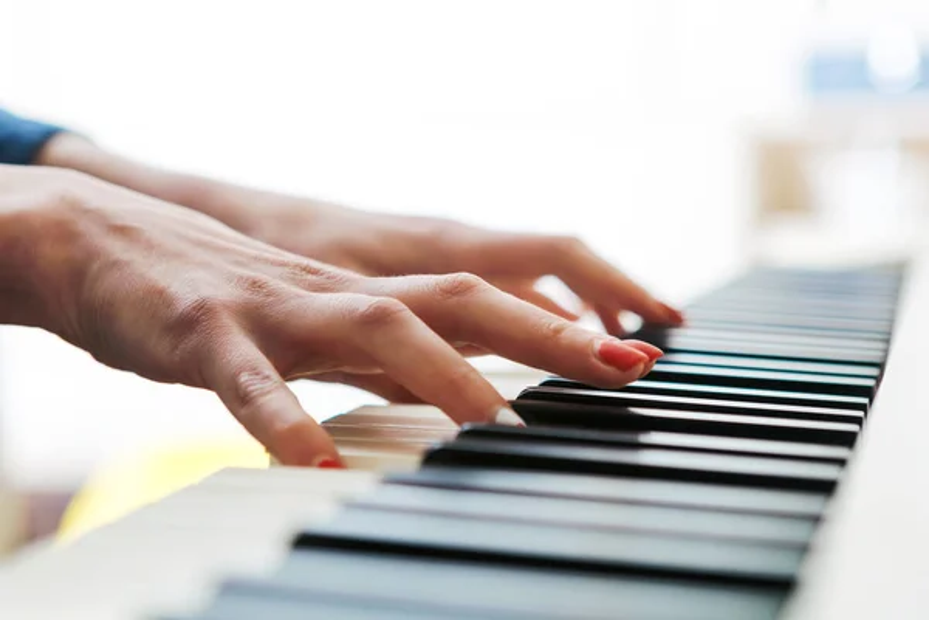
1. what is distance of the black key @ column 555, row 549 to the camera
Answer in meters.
0.338 m
